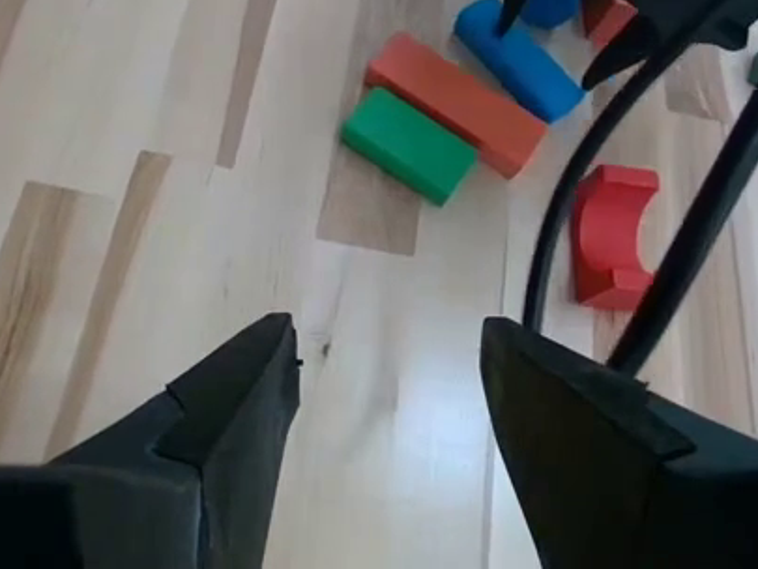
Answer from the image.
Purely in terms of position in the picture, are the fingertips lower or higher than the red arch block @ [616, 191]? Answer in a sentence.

The fingertips are lower in the picture.

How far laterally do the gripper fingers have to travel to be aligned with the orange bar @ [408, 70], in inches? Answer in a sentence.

The left/right gap between the gripper fingers and the orange bar @ [408, 70] measures 1.0 inches to the right.

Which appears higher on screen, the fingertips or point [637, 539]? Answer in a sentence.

In the image, the fingertips appear higher than point [637, 539].

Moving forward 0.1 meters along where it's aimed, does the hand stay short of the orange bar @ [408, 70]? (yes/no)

Yes

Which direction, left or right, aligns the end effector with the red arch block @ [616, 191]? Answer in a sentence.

To grasp the red arch block @ [616, 191], the jaws have to slide right.

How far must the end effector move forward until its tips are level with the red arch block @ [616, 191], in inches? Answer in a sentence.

Ignoring sideways offset, the red arch block @ [616, 191] is ahead of the fingertips along the tool axis by 6.7 inches.

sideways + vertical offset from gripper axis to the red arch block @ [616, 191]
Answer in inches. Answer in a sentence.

The alignment correction needed for the red arch block @ [616, 191] in gripper coordinates is 4.7 inches to the right and 0.9 inches down.

